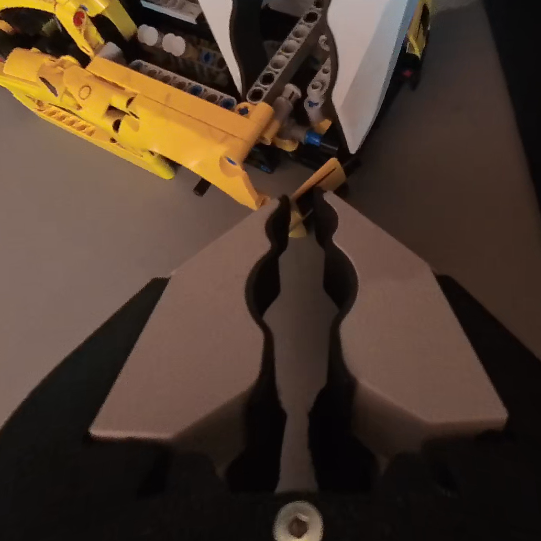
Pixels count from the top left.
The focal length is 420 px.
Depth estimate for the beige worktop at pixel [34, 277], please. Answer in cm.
20.9 centimeters

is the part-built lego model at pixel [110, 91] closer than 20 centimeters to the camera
yep

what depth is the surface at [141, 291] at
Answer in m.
0.095 meters

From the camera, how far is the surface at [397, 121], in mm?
179 millimeters

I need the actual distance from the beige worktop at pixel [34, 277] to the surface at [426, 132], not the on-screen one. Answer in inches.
7.5 inches

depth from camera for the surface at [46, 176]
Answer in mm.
226 millimeters

